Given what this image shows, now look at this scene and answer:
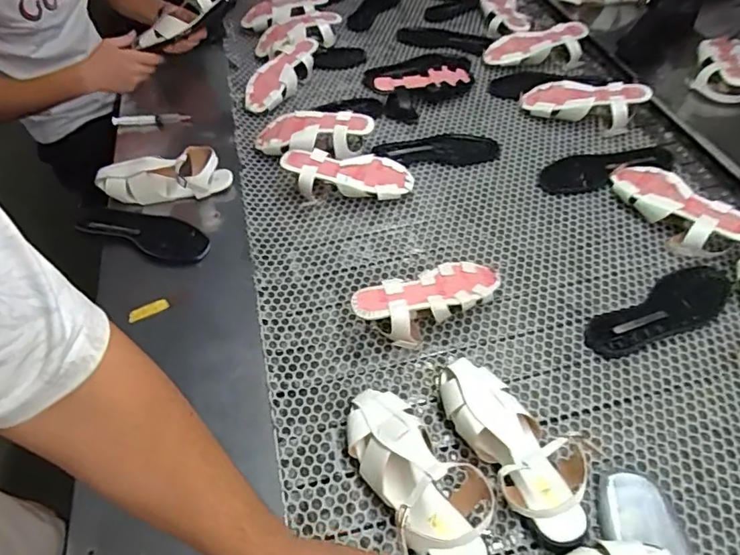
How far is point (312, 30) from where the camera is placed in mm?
1418

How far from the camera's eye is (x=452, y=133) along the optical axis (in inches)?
44.01

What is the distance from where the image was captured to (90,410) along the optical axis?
1.188 feet

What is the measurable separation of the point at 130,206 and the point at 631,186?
905 mm

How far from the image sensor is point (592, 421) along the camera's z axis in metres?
0.697

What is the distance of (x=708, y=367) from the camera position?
0.738m

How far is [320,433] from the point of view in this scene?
69.5 centimetres

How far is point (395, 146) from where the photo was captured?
1.089m

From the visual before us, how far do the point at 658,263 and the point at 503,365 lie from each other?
342 mm

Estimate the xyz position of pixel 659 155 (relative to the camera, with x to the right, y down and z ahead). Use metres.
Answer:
(0.569, -0.239, 1.035)

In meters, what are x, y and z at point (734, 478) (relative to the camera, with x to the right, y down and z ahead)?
(0.446, 0.245, 0.642)

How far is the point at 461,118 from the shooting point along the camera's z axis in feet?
3.839

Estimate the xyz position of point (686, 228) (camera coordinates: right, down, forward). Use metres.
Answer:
(0.527, -0.081, 0.874)

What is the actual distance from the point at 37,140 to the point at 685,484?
1533 millimetres

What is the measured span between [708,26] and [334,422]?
1673mm

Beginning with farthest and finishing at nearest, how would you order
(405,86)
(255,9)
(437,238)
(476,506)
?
1. (255,9)
2. (405,86)
3. (437,238)
4. (476,506)

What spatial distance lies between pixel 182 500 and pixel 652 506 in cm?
51.8

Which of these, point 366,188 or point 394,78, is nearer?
point 366,188

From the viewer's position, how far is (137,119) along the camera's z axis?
3.768ft

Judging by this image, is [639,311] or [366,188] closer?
[639,311]

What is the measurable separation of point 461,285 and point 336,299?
0.652ft

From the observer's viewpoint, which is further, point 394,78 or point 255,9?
point 255,9

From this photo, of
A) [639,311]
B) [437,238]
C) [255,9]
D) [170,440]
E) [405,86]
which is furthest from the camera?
[255,9]
